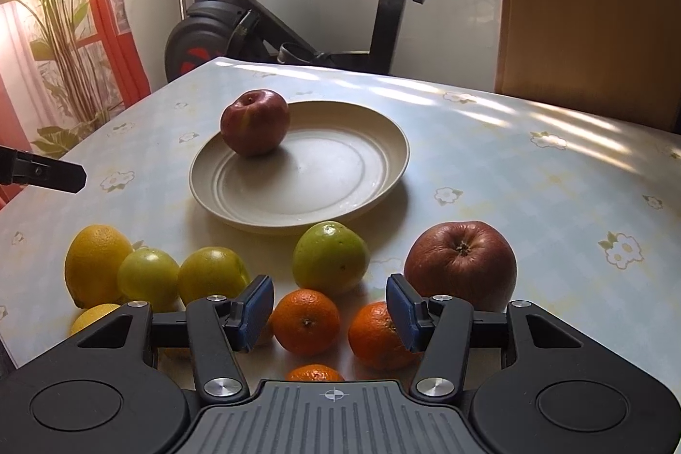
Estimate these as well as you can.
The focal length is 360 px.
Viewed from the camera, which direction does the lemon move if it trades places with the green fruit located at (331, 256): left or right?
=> right
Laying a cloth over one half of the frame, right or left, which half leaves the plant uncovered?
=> right
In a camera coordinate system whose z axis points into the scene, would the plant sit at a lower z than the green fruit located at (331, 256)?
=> no
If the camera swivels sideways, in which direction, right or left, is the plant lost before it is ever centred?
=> right
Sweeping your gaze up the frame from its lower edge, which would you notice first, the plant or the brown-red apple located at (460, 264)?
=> the brown-red apple
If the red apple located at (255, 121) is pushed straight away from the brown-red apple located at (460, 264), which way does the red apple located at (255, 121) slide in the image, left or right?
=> left
